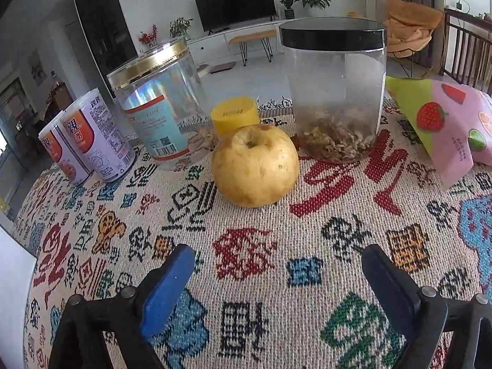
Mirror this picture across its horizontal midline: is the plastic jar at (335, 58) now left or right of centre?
right
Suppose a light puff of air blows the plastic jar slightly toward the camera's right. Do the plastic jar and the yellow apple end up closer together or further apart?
further apart
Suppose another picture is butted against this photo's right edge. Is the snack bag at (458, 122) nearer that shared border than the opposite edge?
yes
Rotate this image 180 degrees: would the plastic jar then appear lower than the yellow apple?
yes
